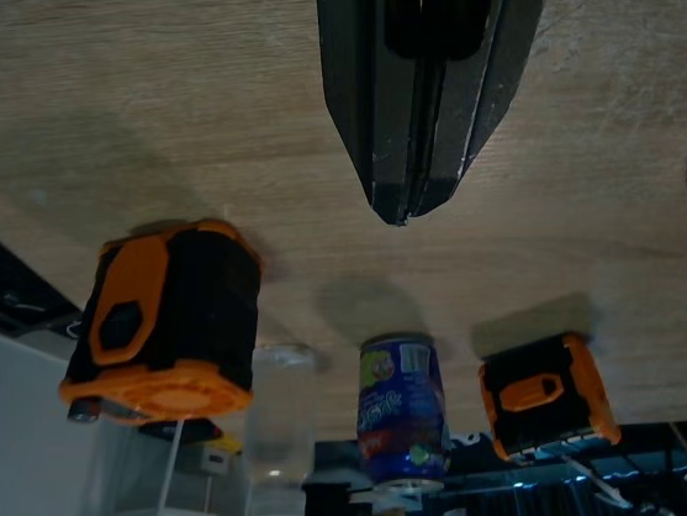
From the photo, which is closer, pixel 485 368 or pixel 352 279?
pixel 352 279

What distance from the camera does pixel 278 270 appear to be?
11.51 inches

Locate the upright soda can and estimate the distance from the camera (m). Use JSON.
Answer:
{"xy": [402, 412], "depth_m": 0.333}

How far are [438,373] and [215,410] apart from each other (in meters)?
0.179

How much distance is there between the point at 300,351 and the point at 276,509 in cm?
11.1

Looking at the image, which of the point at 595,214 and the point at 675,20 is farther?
the point at 595,214

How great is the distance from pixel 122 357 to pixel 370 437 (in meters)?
0.184

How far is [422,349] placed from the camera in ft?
1.175

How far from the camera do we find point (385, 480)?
1.046 feet

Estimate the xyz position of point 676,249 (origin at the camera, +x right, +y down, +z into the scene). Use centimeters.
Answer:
(19.3, -0.5, 27.8)

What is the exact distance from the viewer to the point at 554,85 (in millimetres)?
183

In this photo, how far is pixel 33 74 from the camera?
0.178 m

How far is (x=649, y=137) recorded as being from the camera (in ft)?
0.674

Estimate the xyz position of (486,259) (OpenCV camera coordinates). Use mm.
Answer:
(83, 1, 285)

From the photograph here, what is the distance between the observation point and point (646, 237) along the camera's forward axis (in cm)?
26.8

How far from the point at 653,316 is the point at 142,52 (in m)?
0.359

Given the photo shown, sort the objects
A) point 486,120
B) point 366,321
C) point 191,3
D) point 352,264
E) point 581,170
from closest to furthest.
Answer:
point 486,120 < point 191,3 < point 581,170 < point 352,264 < point 366,321

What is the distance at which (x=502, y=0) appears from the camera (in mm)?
62
